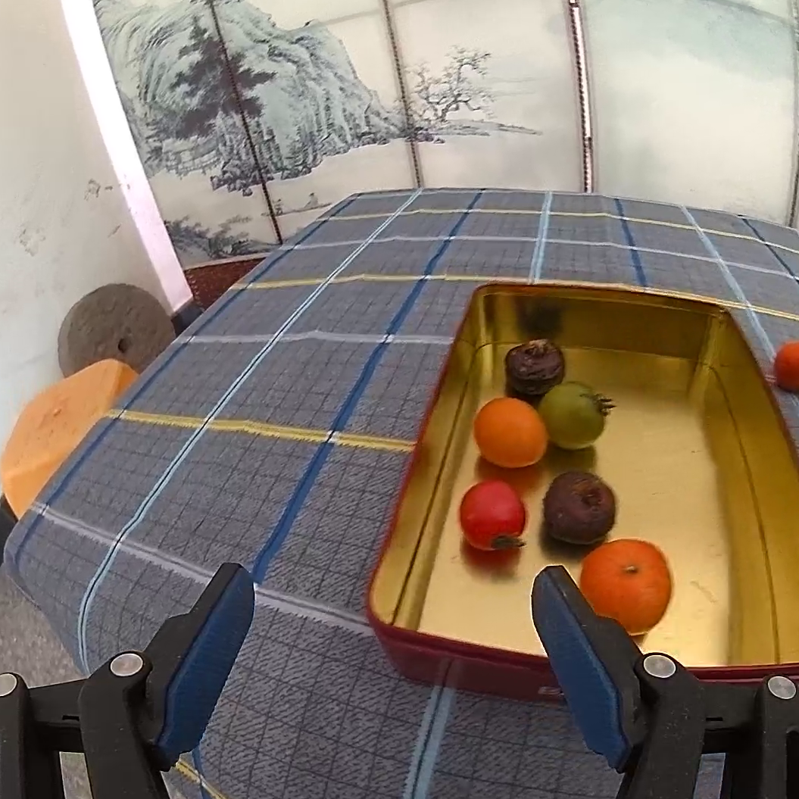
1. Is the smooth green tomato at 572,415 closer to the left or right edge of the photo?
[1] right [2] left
1
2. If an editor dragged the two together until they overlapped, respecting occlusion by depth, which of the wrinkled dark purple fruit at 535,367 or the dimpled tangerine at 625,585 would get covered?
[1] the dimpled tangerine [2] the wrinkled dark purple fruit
2
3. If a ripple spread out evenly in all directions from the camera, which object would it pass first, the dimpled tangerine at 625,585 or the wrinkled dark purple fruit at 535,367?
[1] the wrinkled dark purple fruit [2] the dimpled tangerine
2
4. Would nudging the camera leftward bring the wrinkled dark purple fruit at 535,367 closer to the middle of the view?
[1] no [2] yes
1
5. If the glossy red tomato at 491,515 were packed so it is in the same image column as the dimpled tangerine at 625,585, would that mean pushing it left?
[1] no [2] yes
1
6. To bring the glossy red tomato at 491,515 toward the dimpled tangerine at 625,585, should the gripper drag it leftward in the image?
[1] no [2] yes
1
